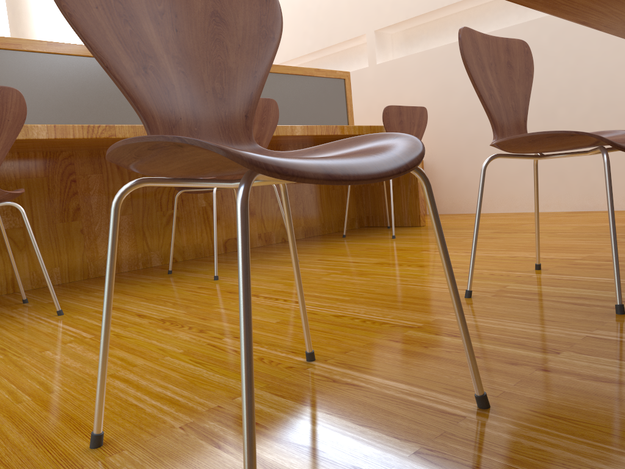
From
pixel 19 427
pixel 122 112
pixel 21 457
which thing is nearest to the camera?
pixel 21 457

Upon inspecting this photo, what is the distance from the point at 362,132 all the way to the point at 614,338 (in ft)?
6.79

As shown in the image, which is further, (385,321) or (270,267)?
(270,267)

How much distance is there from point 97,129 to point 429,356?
1.50 metres

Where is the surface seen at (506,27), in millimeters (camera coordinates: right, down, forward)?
(1258, -1341, 3513)

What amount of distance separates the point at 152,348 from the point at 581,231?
2.01 m

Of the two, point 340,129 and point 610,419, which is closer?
point 610,419

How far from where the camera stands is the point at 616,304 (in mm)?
1146

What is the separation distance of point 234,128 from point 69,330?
2.97ft

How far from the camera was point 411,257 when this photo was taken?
2.15 meters

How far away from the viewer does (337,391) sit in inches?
34.1

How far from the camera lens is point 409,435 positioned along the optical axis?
2.30 ft

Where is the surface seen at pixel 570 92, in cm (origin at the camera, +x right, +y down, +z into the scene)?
(156, -86, 328)

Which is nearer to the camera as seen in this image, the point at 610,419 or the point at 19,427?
the point at 610,419

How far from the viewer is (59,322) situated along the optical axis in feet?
5.12

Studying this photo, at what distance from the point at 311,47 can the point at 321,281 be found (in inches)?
138

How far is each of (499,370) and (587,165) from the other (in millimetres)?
2805

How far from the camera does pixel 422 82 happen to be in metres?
4.03

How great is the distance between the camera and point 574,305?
124cm

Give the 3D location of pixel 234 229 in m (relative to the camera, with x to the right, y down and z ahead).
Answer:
(-0.42, -0.03, 2.89)

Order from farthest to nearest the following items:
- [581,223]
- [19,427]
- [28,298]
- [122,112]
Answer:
[581,223]
[122,112]
[28,298]
[19,427]

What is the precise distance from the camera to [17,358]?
4.01 ft

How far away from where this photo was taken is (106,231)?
2.42 m
